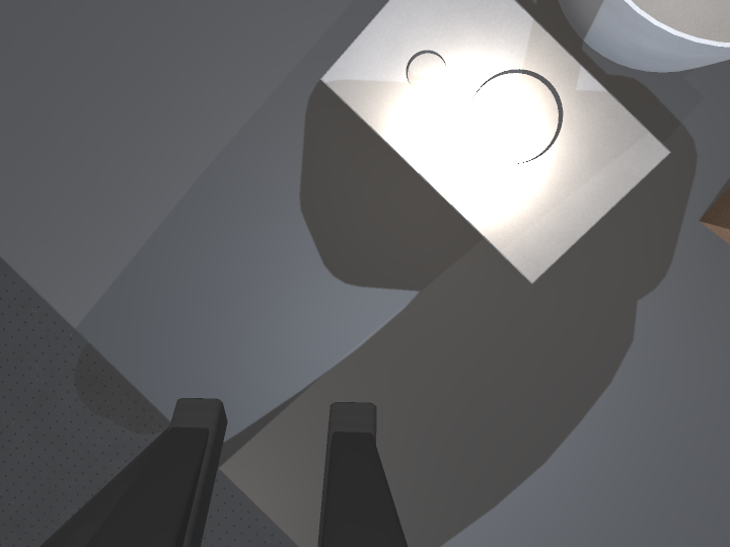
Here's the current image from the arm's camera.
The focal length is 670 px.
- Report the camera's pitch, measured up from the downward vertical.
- 13 degrees.
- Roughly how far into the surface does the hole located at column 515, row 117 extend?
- 0.01 meters.
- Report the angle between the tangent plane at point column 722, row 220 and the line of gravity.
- 0 degrees.
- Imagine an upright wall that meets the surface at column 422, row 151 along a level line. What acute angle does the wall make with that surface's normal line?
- 0 degrees.
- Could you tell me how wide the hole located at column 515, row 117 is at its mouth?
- 0.03 meters.
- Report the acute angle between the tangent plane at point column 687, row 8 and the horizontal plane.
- 0 degrees.
